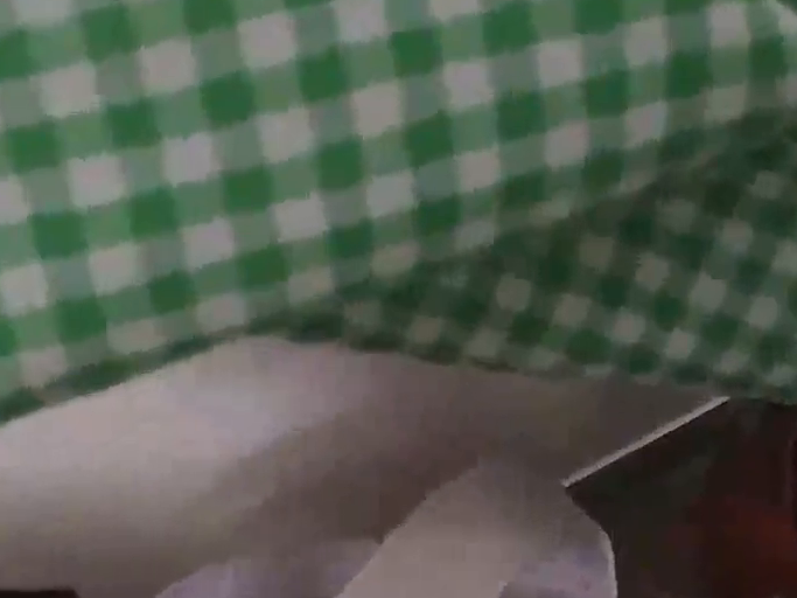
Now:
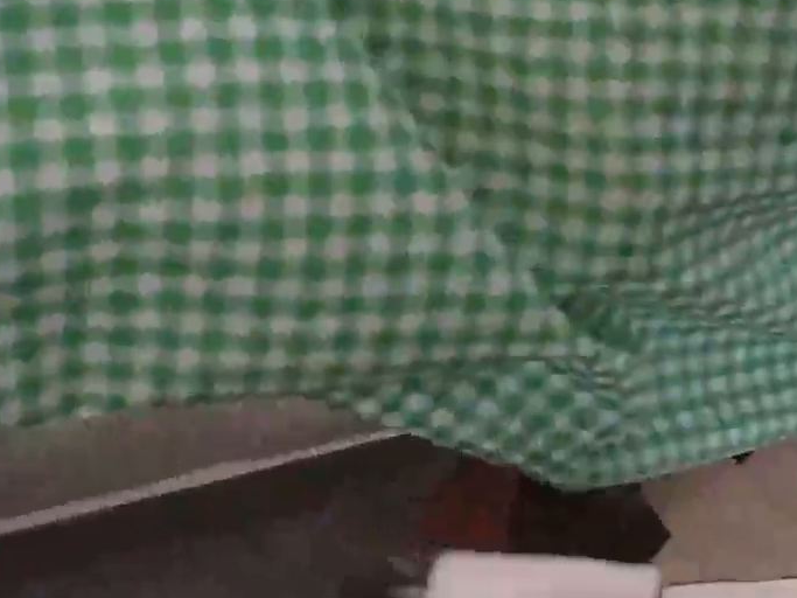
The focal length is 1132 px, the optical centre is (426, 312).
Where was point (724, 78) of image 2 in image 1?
out of view
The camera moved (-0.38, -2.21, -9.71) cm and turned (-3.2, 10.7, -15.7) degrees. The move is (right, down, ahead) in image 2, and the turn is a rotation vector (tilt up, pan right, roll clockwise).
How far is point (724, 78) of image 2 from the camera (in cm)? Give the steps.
In image 1: out of view, so can't triangulate
Estimated depth ≈ 19.5 cm
